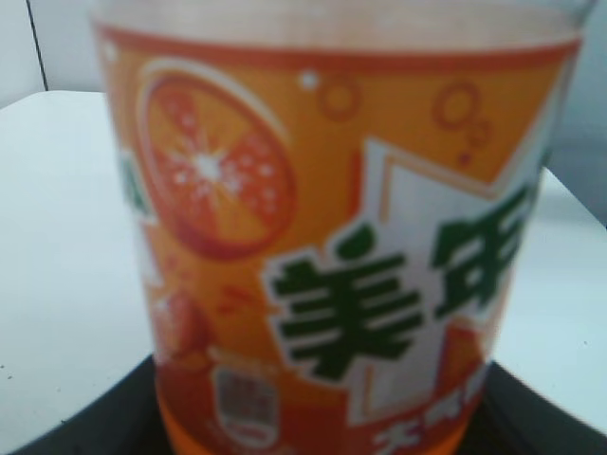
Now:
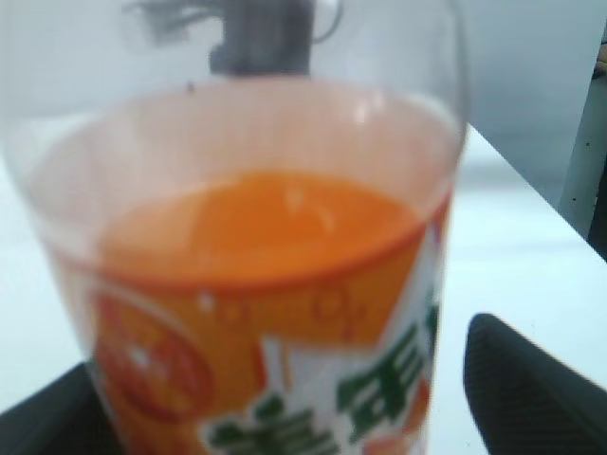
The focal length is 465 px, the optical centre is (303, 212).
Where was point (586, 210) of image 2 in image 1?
out of view
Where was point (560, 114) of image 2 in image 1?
out of view
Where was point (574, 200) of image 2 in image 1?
out of view
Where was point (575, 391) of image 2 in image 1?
on the gripper
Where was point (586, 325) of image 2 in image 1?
out of view
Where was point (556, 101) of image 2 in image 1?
out of view
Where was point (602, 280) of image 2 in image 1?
out of view
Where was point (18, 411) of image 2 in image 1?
on the gripper
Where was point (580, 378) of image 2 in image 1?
on the gripper
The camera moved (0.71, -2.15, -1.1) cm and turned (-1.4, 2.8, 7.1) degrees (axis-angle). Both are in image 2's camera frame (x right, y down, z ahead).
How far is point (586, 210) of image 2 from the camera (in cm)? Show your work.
Same point in image 1: out of view, so can't triangulate
Estimated depth ≈ 90.9 cm
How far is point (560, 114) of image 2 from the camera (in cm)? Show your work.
Same point in image 1: out of view, so can't triangulate
Estimated depth ≈ 58.7 cm
